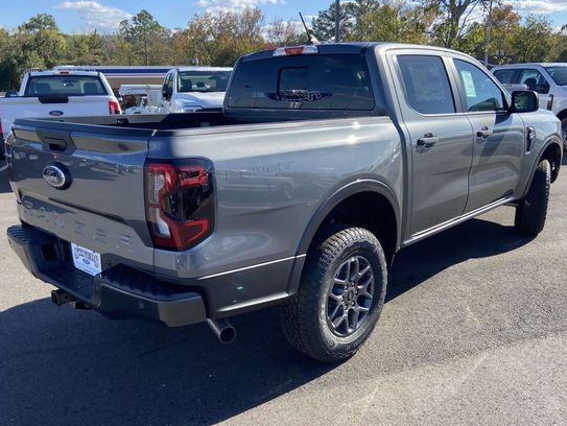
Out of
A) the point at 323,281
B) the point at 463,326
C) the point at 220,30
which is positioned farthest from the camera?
the point at 220,30

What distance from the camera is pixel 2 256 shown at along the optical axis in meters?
5.44

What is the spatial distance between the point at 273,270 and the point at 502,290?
253cm

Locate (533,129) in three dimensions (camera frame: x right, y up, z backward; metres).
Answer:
(2.47, 0.82, -5.27)

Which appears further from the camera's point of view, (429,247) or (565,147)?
(565,147)

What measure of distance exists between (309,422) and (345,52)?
2509mm

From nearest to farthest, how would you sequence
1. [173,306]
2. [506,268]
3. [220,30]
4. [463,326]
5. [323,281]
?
[173,306] → [323,281] → [463,326] → [506,268] → [220,30]

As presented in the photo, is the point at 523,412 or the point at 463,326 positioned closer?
the point at 523,412

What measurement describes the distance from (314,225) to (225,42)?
1654 inches

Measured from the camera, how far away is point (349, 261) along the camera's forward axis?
325 cm

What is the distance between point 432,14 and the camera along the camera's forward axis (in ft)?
58.0

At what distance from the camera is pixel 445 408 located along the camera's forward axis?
2.88 meters

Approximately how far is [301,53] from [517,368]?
2696mm

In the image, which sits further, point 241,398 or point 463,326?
point 463,326

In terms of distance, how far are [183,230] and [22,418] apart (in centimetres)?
143

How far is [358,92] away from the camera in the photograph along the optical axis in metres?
3.82

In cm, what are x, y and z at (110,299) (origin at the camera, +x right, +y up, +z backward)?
(-85, -42, -267)

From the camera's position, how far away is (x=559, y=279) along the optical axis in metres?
4.64

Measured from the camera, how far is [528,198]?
561 centimetres

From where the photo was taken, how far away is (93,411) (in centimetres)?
293

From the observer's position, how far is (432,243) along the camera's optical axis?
5741mm

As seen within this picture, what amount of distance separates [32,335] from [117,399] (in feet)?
3.65

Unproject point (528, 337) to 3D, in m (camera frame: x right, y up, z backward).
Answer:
(1.68, -0.85, -3.63)
